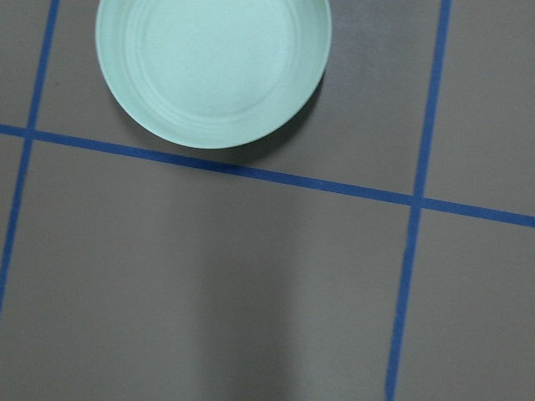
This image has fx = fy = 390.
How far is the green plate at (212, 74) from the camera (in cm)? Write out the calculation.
Physical size ≈ 21.5 cm
Edge pixels: (104, 74), (322, 74)
Apparent size = 322 - 104 = 218 px
Distance from the camera = focal length × physical size / apparent size = 390 × 21.5 / 218 = 38.5 cm
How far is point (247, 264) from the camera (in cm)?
38.8
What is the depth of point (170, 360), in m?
0.391
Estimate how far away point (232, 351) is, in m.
0.385
